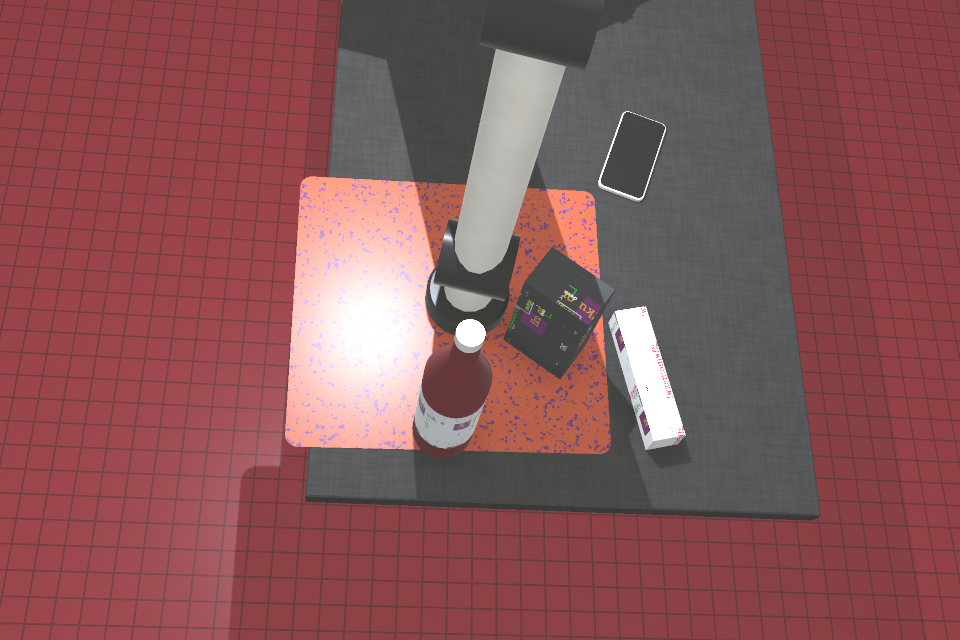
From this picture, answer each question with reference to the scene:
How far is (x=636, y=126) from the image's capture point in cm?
158.5

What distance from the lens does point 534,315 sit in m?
1.317

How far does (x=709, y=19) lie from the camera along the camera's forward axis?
1.699 meters

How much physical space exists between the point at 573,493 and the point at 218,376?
1.180 meters

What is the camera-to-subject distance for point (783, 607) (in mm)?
2261

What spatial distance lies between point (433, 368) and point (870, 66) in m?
2.178

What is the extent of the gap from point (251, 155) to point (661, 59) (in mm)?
1211

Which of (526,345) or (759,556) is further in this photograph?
(759,556)

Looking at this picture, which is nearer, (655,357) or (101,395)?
(655,357)

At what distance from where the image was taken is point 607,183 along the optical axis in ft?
5.044

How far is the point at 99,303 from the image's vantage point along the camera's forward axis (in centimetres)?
234.8

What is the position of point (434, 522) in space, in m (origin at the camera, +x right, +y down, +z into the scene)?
(-0.094, 0.419, 2.242)

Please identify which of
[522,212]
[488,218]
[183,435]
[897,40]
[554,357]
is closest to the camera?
[488,218]

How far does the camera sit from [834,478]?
94.34 inches

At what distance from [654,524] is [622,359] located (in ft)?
3.204

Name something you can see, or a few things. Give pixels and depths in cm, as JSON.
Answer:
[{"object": "bottle", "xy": [452, 393], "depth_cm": 116.5}, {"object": "box", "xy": [646, 378], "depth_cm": 138.6}]

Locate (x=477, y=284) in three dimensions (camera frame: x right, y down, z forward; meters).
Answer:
(-0.003, -0.043, 1.305)

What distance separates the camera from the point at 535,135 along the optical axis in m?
1.030
